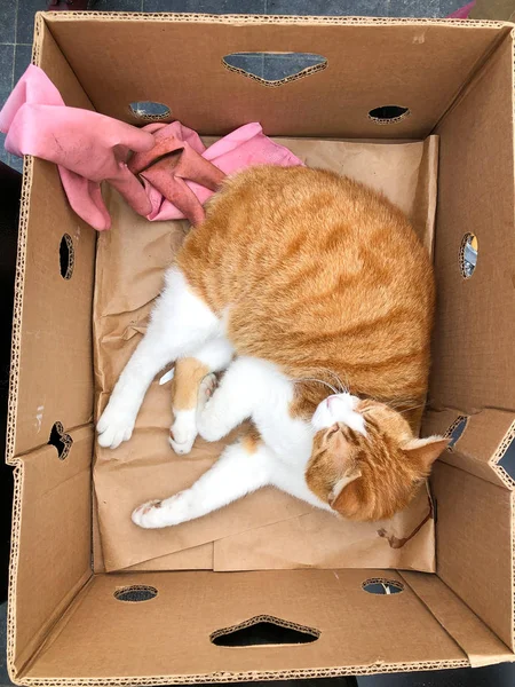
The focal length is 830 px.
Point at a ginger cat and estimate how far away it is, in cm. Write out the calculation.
Pixel: (293, 345)
Edge pixels: (276, 486), (317, 170)
Size in pixels = √((317 - 276)² + (486 - 170)²) = 319 px
Physical size ≈ 31.0 cm
Depth = focal length × physical size / size in pixels = 830 × 31.0 / 319 = 80.7 cm
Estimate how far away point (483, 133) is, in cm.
79.3
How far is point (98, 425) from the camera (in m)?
0.895
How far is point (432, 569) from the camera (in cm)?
86.0
